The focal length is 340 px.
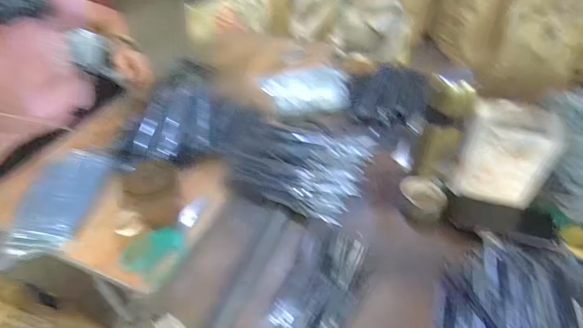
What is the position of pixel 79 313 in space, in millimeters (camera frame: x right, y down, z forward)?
(-571, 404, 908)

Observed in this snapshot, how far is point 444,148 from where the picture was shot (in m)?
0.549

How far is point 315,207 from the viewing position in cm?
59.0

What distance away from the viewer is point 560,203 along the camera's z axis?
57.6 cm

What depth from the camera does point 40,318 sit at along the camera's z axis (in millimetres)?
821

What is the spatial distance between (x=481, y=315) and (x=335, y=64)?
789mm

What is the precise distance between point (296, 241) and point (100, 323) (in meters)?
0.789

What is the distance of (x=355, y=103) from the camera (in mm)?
809

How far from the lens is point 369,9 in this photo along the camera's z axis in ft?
4.493

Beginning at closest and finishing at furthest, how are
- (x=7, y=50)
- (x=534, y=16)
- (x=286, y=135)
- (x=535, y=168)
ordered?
(x=535, y=168)
(x=286, y=135)
(x=7, y=50)
(x=534, y=16)

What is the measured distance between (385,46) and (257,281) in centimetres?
112.5

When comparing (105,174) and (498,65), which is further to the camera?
(498,65)

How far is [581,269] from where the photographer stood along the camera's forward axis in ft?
1.549

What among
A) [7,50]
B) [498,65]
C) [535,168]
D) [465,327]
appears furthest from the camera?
[498,65]

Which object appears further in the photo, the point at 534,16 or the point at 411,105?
the point at 534,16

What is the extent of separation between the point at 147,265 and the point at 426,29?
2.584 metres

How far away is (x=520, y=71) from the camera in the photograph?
1.900 meters

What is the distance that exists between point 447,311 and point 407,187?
8.03 inches

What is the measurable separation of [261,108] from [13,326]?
0.759m

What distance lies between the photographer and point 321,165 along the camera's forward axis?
0.645 m

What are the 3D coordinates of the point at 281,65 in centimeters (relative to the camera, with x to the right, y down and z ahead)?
(-3.0, -28.7, 98.2)

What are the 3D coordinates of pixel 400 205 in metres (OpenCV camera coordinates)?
(0.197, 0.075, 0.607)

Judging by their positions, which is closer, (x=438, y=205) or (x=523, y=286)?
(x=523, y=286)
